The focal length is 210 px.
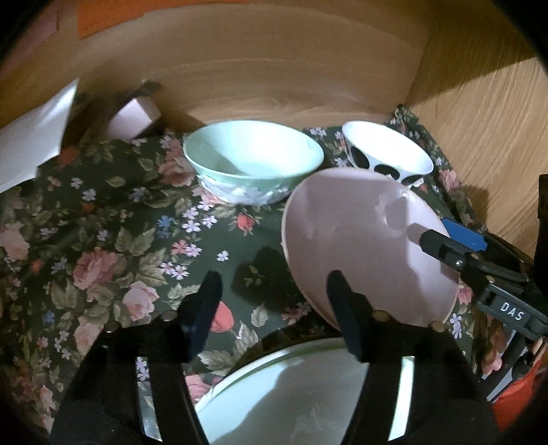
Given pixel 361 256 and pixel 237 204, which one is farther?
pixel 237 204

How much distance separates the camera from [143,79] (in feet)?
0.564

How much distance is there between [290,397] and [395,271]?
5.52 inches

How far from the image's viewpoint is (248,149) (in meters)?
0.258

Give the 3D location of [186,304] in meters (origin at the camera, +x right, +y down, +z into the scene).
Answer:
(-0.038, 0.036, 0.080)

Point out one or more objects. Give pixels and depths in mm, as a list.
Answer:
- mint bowl (253,161): 259 mm
- white black-spotted bowl (387,154): 297 mm
- floral cloth (120,240): 170 mm
- small box (134,116): 151 mm
- pale green plate (291,394): 104 mm
- pink bowl (360,240): 188 mm

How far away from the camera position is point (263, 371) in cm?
9.8

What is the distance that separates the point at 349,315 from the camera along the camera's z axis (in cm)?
7.8

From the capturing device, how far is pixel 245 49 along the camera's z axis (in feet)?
0.622

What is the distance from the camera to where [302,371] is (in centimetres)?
10.8

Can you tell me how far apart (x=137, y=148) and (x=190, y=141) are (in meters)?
0.059

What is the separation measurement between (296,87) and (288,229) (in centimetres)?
22.8

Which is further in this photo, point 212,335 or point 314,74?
point 314,74

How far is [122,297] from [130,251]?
0.046 metres

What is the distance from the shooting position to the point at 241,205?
212 millimetres

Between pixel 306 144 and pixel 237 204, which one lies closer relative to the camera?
pixel 237 204

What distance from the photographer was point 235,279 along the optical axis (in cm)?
16.5

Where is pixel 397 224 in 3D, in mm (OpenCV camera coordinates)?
(125, 4, 185)
